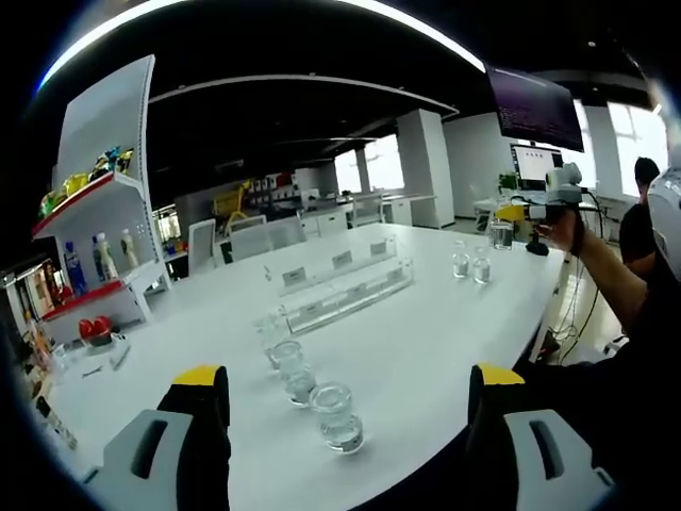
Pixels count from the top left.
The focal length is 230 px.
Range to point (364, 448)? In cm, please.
That's 18.1 cm.
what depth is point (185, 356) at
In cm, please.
Roughly 36.4 cm.
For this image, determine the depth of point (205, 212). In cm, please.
Depth: 464.6 cm.
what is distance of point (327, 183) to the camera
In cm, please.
The depth is 566.7 cm.
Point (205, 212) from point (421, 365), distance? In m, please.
Close to 5.786 m.
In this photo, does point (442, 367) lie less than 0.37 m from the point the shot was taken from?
yes
